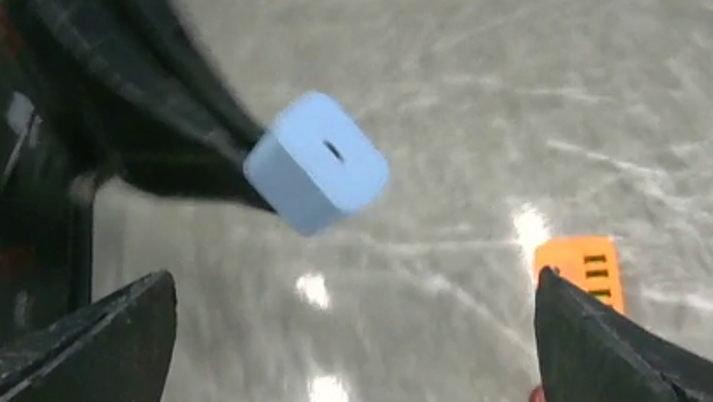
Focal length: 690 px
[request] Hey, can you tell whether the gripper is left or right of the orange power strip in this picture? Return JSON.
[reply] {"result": "left"}
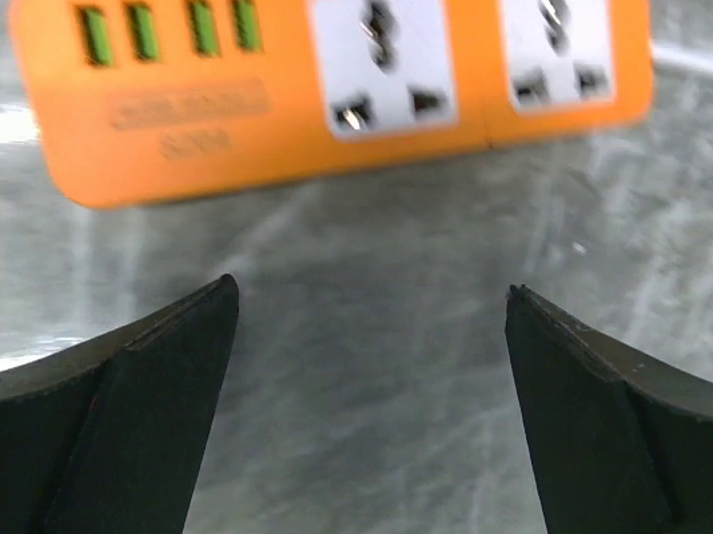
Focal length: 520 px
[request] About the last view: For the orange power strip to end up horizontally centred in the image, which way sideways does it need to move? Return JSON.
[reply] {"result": "right"}
